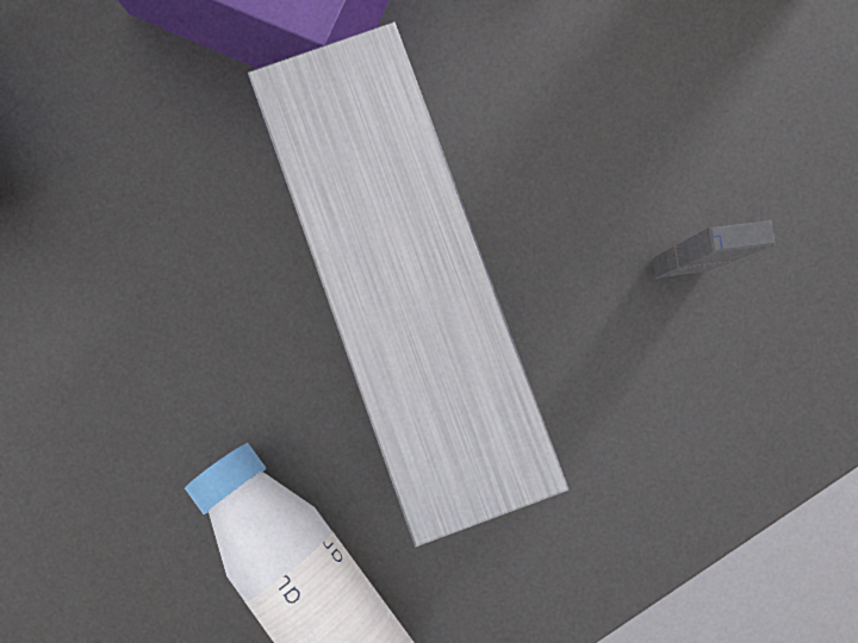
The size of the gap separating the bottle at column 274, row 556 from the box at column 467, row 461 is 31 millimeters.
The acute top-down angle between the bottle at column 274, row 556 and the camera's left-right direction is 53 deg.
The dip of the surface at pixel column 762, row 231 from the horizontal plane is 0 deg.
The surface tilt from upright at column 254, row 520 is 67 deg.
